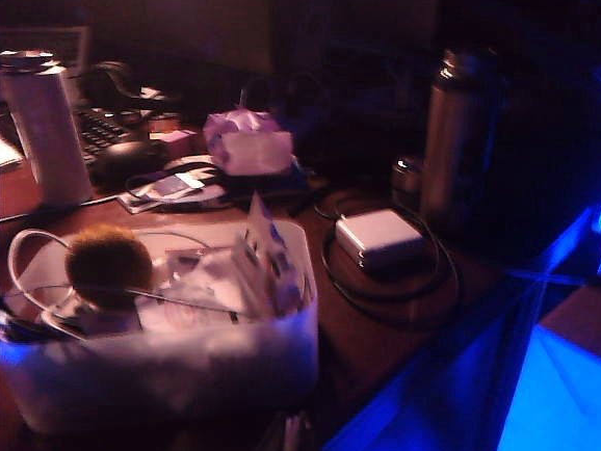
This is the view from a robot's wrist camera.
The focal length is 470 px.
the white power adapter located at (380,238) distance from fingertips ... 44.2 cm
lateral move to align with the translucent box located at (207,375) ... Left 8.5 cm
the translucent box located at (207,375) forward separation from the fingertips along the gripper's axis ... 17.0 cm
required lateral move for the kiwi located at (108,264) ... Left
